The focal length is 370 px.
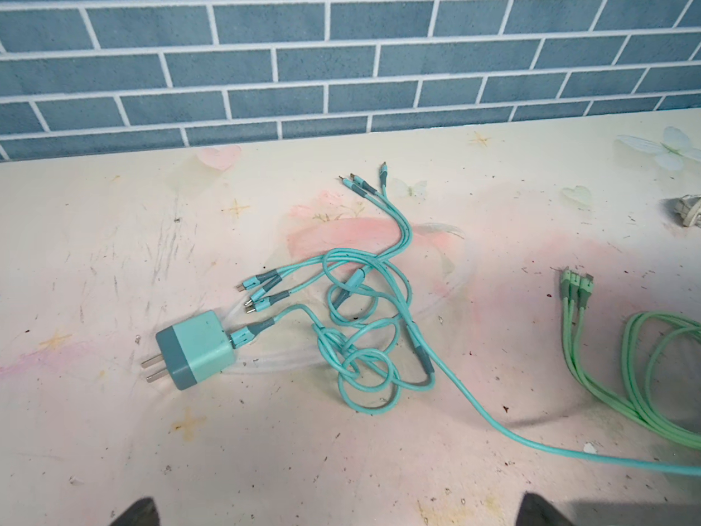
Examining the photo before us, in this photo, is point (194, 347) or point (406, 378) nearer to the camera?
point (194, 347)

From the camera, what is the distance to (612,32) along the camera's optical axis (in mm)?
533

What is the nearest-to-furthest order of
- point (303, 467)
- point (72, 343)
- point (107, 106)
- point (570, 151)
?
1. point (303, 467)
2. point (72, 343)
3. point (107, 106)
4. point (570, 151)

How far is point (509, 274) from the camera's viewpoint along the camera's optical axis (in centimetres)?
36.7

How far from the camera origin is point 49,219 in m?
0.375

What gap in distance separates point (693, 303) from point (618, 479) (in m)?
0.200

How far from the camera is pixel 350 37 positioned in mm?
462

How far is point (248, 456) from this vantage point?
24.5 centimetres

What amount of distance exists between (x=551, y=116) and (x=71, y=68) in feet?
2.104

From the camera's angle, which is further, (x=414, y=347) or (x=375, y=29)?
(x=375, y=29)

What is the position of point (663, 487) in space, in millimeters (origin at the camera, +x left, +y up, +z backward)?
(-212, -143, -252)

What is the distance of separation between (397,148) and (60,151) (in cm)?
42.7

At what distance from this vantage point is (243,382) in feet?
0.915

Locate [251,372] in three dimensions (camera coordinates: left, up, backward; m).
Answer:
(0.078, -0.081, -0.284)

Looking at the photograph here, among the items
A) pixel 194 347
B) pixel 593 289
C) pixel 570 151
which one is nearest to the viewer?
pixel 194 347

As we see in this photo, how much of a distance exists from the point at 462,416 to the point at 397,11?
41.5 cm

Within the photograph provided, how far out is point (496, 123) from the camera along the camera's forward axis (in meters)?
0.546

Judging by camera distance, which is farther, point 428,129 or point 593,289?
point 428,129

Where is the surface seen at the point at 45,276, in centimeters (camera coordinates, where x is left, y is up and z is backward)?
(27.9, -1.2, -33.0)

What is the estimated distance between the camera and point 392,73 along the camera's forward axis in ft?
1.655

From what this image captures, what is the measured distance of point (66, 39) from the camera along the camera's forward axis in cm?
39.9

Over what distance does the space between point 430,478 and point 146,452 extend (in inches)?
7.62

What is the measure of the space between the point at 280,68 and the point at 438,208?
0.818 feet
